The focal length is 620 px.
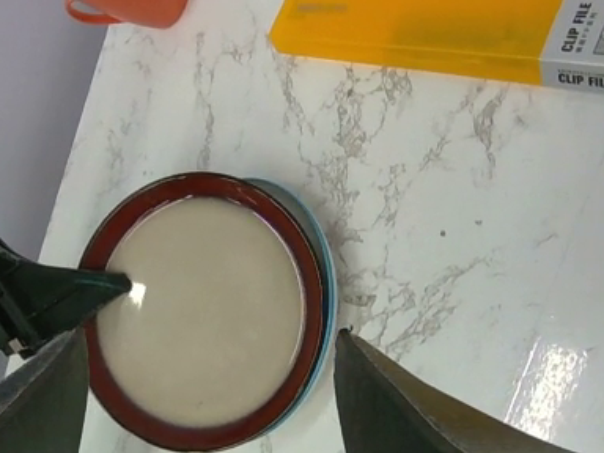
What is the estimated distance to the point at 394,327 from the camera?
40.2 centimetres

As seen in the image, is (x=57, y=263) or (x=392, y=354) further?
(x=57, y=263)

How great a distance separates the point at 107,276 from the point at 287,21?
0.244 metres

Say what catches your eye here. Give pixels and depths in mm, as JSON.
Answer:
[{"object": "red-rimmed plate", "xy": [203, 309], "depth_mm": 459}]

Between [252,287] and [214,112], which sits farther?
[214,112]

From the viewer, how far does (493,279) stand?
36.9 cm

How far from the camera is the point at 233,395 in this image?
431 mm

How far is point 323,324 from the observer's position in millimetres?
403

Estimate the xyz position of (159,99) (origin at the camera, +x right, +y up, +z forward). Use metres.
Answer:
(-0.147, 0.130, 0.629)

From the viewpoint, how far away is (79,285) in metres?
0.453

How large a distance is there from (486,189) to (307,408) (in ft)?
0.619

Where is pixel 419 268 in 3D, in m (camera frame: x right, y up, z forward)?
(0.073, -0.027, 0.400)

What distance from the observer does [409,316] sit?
39.7 cm

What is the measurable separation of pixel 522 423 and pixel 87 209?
20.18 inches

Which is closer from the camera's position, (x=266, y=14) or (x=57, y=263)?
(x=266, y=14)

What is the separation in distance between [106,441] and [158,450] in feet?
0.273

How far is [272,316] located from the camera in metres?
0.431

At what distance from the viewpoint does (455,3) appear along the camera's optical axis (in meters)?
0.402
